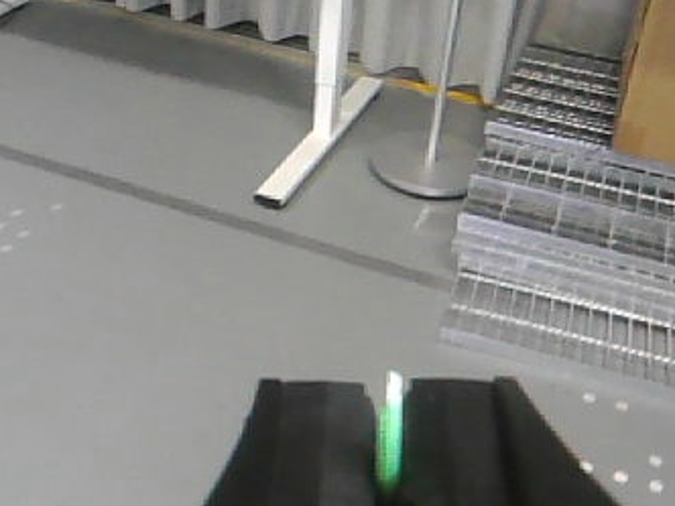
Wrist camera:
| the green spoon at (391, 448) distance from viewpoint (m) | 0.11 |
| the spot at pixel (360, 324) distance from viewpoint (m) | 1.76 |
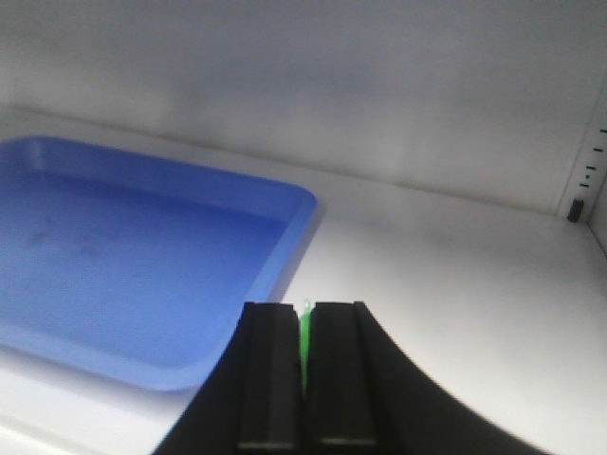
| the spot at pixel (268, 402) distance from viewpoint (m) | 0.08 |
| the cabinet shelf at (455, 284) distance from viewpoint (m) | 0.38 |
